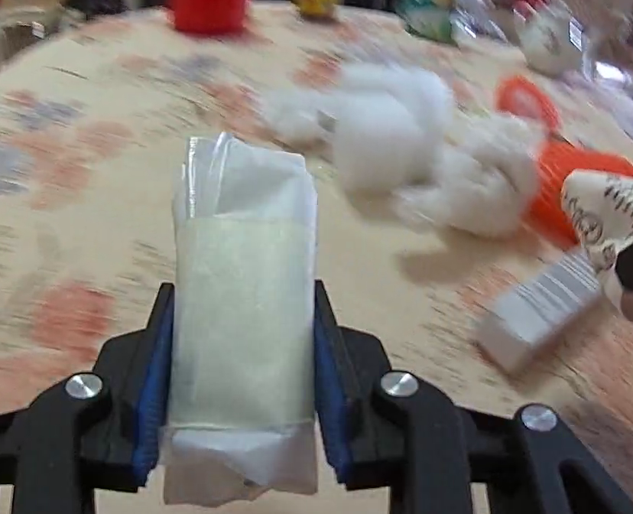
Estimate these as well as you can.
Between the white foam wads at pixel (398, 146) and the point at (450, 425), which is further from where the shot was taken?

The white foam wads at pixel (398, 146).

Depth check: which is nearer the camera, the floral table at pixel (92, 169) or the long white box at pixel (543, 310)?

The long white box.

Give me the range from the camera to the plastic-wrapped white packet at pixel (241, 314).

106 mm.

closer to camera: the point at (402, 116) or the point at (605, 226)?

The point at (605, 226).

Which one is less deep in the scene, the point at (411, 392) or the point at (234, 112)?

The point at (411, 392).

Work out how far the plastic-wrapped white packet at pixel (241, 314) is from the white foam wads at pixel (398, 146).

255 mm.

